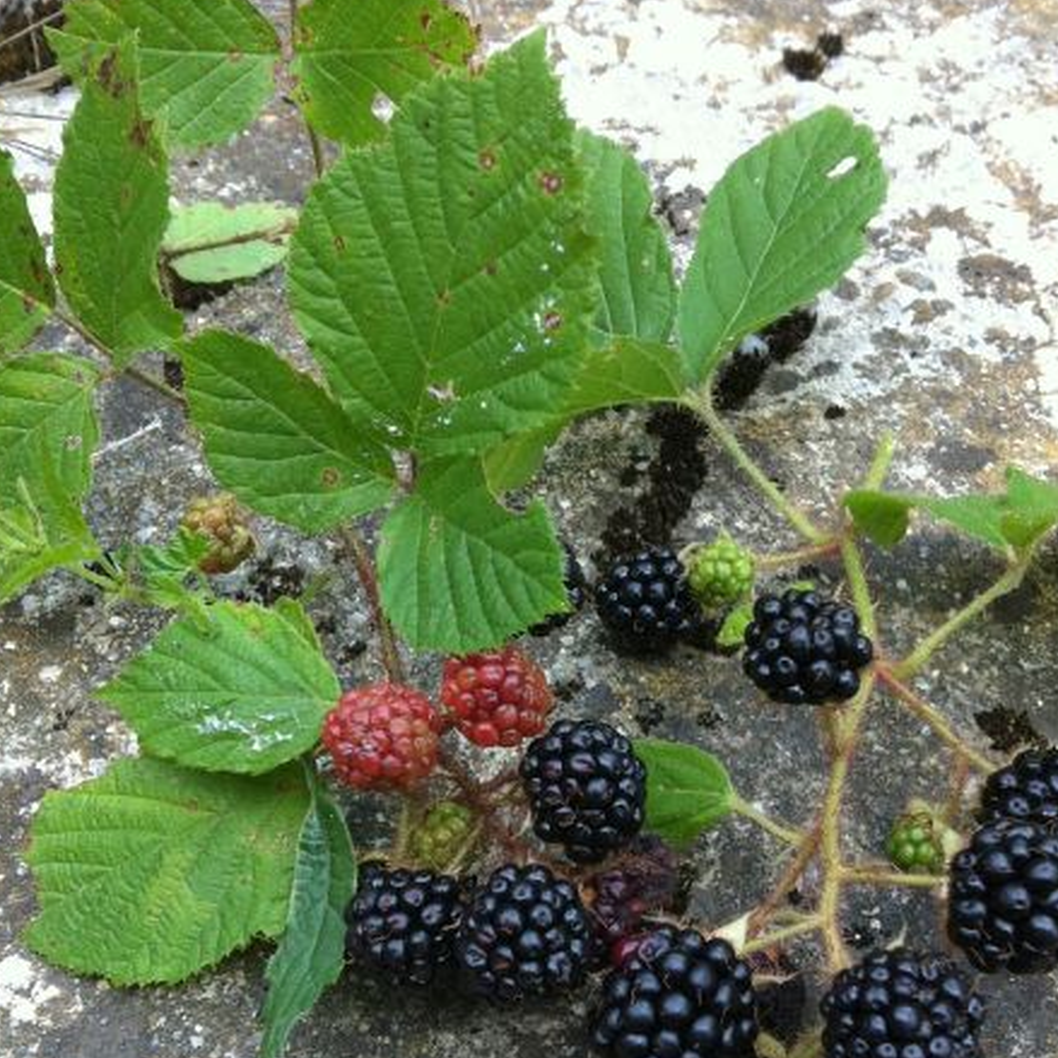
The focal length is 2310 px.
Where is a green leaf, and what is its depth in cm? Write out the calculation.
Position in the image: (454, 261)
Edge pixels: (410, 449), (516, 44)
Size in pixels = sqrt((516 - 410)^2 + (449 - 44)^2) = 419 px
Physical size: about 5.5 cm
Depth = focal length * physical size / size in pixels = 2310 * 5.5 / 419 = 30.3 cm
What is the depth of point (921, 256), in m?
0.398
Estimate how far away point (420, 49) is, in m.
0.362
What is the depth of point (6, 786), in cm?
32.7
